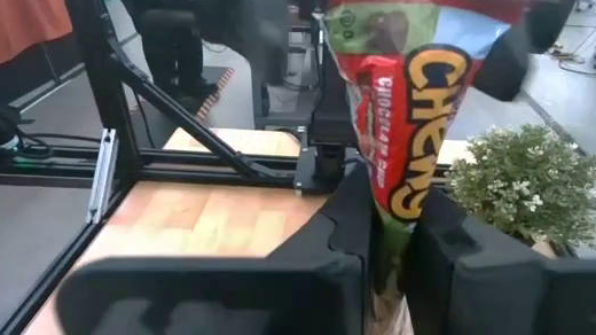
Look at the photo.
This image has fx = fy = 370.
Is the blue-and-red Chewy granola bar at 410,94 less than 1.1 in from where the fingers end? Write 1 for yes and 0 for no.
0
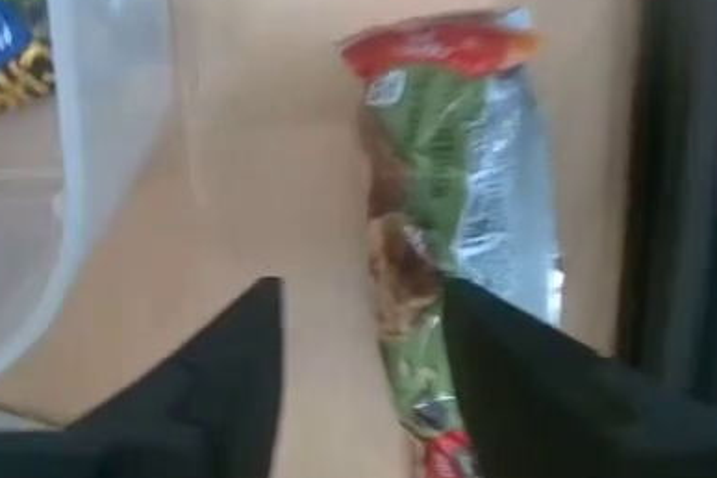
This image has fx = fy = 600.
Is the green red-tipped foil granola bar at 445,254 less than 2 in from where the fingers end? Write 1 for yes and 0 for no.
1
